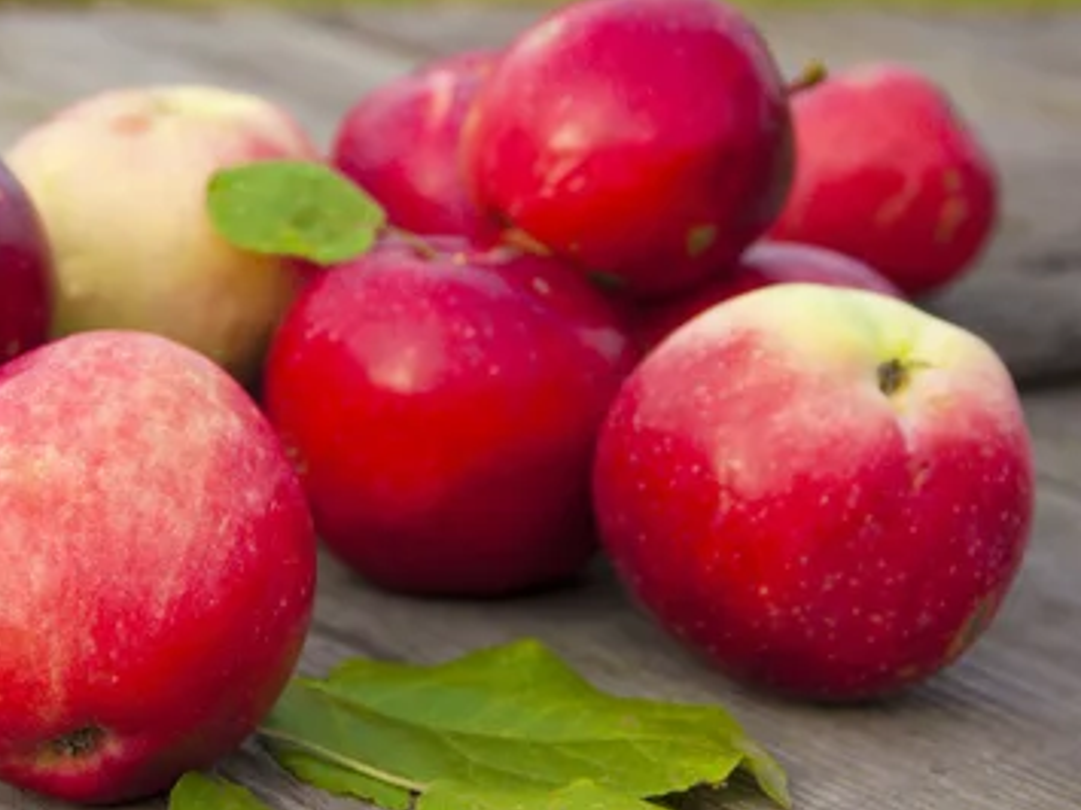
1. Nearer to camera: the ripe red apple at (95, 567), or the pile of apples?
the ripe red apple
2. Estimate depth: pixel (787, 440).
56.7 centimeters
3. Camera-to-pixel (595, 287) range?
62.3 centimeters
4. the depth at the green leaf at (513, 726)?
55.3 centimeters
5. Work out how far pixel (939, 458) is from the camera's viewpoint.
56.4 centimeters
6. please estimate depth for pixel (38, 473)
52.1 centimeters
